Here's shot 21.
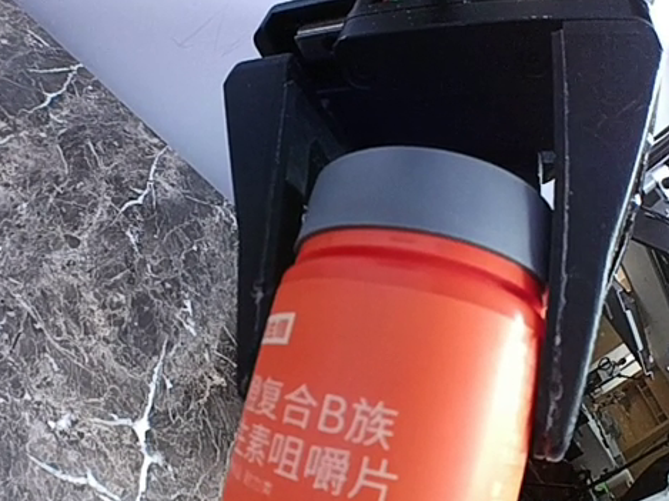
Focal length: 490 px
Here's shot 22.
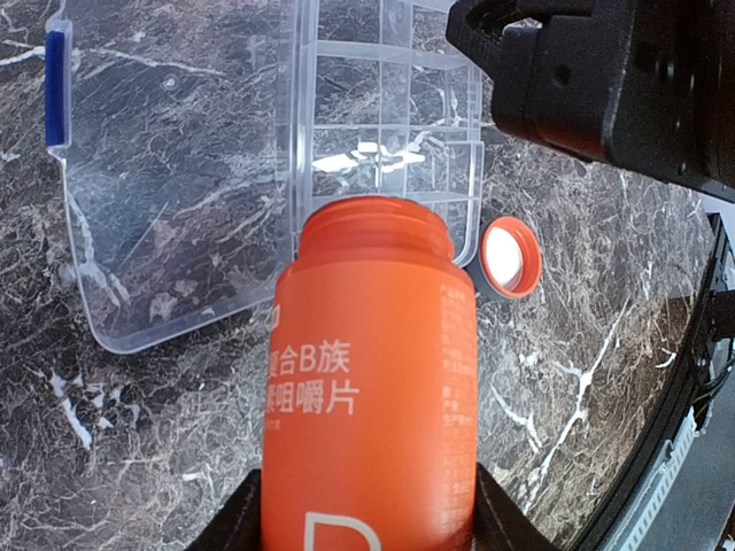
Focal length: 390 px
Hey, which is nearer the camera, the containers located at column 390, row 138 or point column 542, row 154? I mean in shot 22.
That's the containers located at column 390, row 138.
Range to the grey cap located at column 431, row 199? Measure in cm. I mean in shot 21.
Estimated at 7.6 cm.
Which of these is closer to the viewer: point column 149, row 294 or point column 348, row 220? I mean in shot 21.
The nearer one is point column 348, row 220.
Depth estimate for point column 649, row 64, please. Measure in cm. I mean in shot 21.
Around 7.7 cm.
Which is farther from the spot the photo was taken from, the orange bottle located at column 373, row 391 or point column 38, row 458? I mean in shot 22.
It's point column 38, row 458.
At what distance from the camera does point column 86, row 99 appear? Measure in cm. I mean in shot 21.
Its depth is about 54.7 cm.
